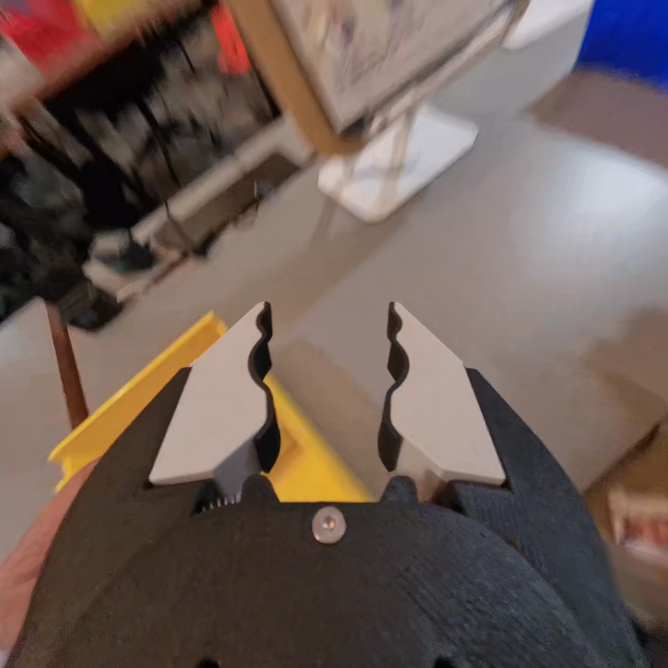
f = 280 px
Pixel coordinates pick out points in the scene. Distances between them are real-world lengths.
The direct distance between pixel (x=308, y=500) and pixel (x=640, y=450) works out to three hundred nineteen millimetres.
A string stretched from pixel (x=240, y=378) to pixel (x=409, y=365) would measure fifty-five millimetres.
The camera is separated from pixel (x=640, y=450) by two hundred fifty-eight millimetres.
The z-distance from the camera to pixel (x=409, y=365) is ninety-four millimetres.
The distance from the camera to pixel (x=251, y=200) is five hundred eighteen millimetres.
Of the pair pixel (x=308, y=500) and pixel (x=240, y=378), the one farther out is pixel (x=308, y=500).
